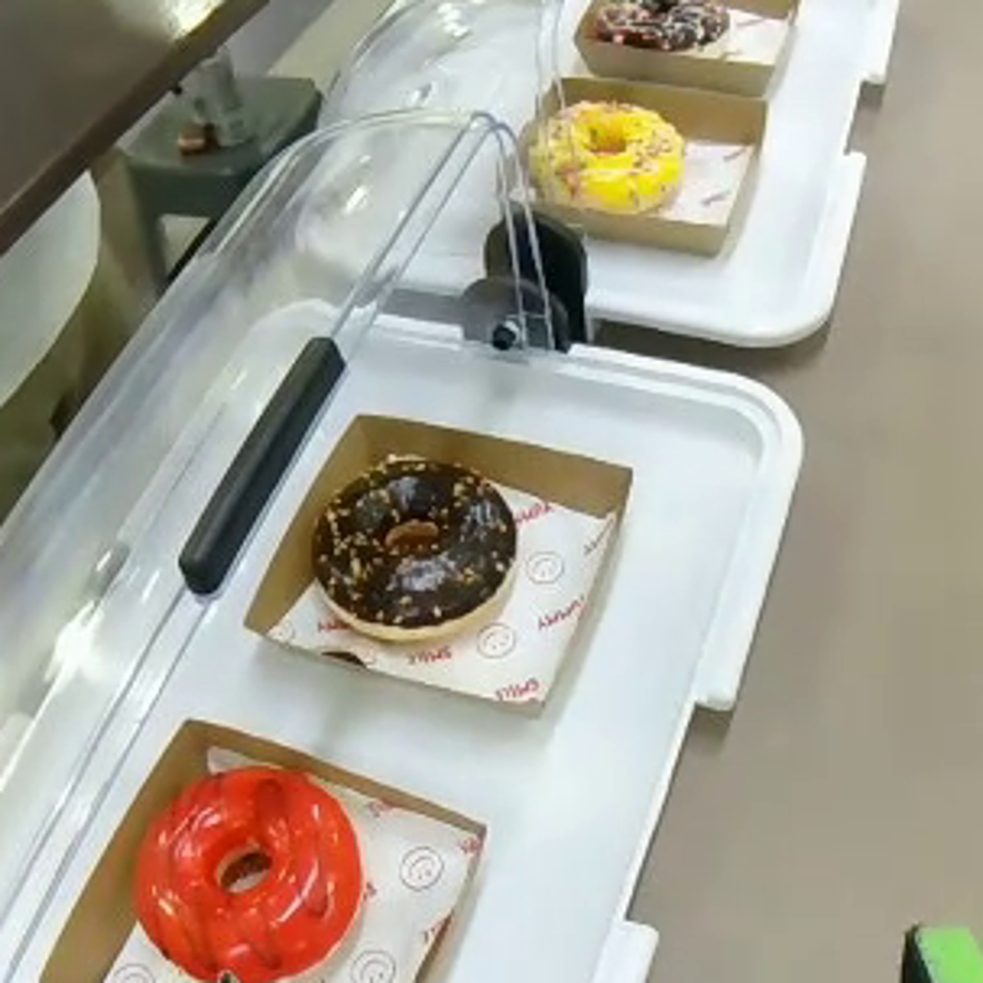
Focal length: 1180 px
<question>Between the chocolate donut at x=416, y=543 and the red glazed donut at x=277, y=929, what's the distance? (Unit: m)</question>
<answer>Approximately 0.186 m.</answer>
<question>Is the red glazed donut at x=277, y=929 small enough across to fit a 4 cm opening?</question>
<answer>Nope.</answer>
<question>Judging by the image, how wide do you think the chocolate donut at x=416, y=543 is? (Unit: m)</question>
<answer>Approximately 0.091 m.</answer>
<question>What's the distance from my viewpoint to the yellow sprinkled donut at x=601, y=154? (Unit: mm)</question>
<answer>Approximately 666 mm.</answer>
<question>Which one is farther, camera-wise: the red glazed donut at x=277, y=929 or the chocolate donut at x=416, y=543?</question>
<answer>The chocolate donut.</answer>
